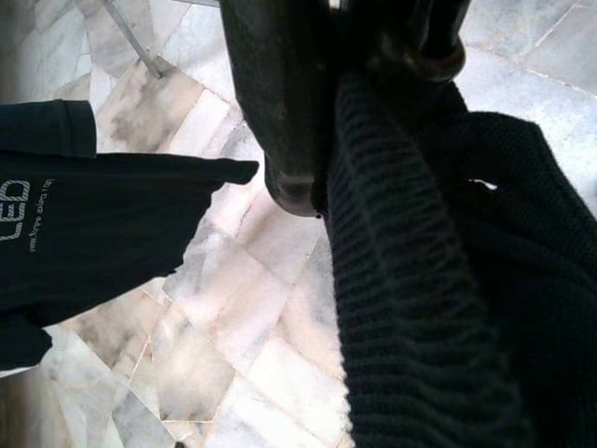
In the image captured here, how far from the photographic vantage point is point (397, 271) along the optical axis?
62 mm

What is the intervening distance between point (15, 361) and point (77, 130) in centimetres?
42.9

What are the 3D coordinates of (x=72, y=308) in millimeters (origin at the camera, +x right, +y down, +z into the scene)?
(-391, 144, 647)

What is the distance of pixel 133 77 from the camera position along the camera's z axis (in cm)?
116.5

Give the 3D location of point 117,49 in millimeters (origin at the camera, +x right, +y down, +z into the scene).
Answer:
(-585, -578, 1214)

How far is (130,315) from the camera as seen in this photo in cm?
116.3

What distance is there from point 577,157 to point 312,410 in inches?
27.63

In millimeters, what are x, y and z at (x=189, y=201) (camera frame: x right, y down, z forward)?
(-183, -43, 639)

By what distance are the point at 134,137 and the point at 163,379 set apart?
0.734 meters

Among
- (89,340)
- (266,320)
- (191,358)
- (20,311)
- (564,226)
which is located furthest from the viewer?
(89,340)

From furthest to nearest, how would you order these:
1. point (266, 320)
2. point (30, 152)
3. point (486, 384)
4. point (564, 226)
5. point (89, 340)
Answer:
1. point (89, 340)
2. point (266, 320)
3. point (30, 152)
4. point (564, 226)
5. point (486, 384)

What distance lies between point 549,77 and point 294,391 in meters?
0.789

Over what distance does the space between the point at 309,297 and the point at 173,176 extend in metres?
0.424

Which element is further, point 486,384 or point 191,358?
point 191,358

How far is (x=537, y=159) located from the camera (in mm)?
85

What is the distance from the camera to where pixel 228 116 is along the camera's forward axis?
0.963 m

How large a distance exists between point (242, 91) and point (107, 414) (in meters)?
1.455

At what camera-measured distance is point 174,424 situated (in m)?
1.046

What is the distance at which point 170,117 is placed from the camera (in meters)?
1.077

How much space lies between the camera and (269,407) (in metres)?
0.878

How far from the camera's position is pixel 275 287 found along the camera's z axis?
88.0 centimetres

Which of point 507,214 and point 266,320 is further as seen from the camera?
point 266,320
